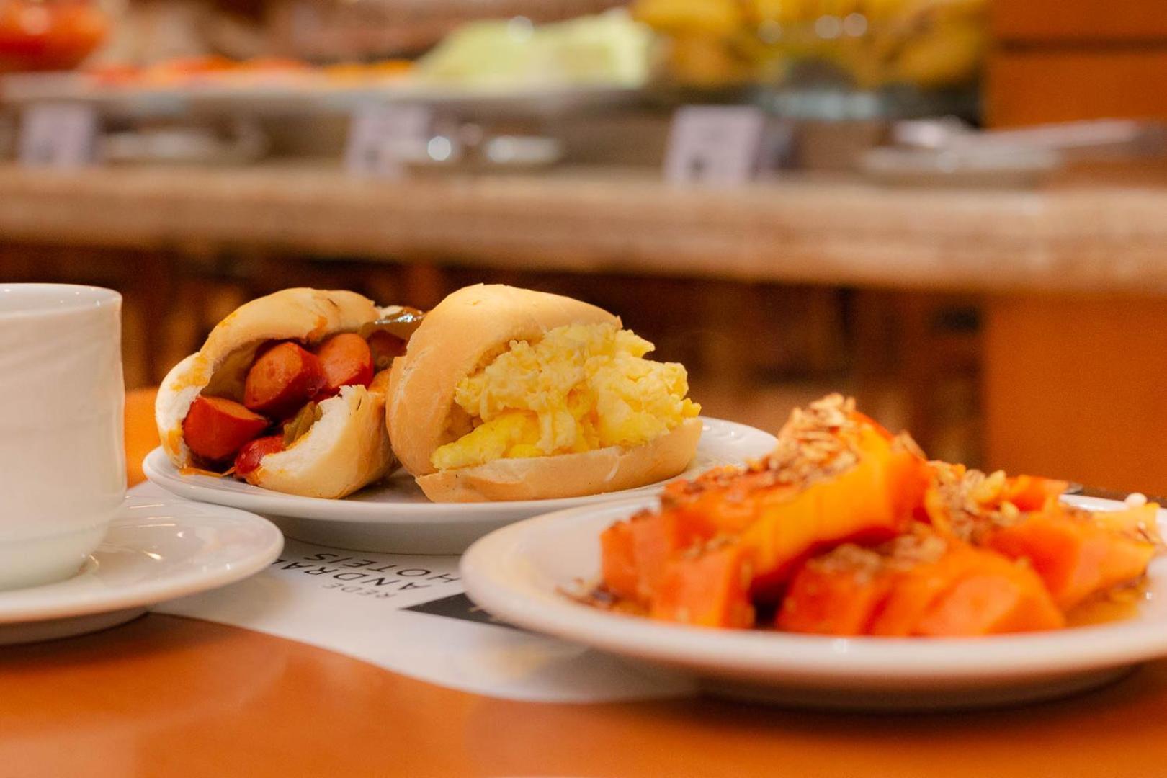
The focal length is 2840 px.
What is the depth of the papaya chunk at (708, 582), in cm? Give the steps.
Opposite edges: (649, 609), (754, 609)
True size ≈ 2.2 cm
Apparent size = 754 − 649 = 105 px
Depth = focal length × true size / apparent size = 2840 × 2.2 / 105 = 59.5 cm
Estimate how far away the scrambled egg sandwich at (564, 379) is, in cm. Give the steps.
Opposite edges: (385, 407), (699, 407)
True size ≈ 8.1 cm
Apparent size = 699 − 385 = 314 px
Depth = focal length × true size / apparent size = 2840 × 8.1 / 314 = 73.3 cm
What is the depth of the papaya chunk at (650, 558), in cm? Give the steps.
Opposite edges: (675, 513), (605, 588)
True size ≈ 2.3 cm
Apparent size = √((675 − 605)² + (588 − 513)²) = 103 px
Depth = focal length × true size / apparent size = 2840 × 2.3 / 103 = 63.4 cm
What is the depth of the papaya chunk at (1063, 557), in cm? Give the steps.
Opposite edges: (987, 543), (1157, 508)
True size ≈ 3.8 cm
Apparent size = √((1157 − 987)² + (543 − 508)²) = 174 px
Depth = focal length × true size / apparent size = 2840 × 3.8 / 174 = 62.0 cm
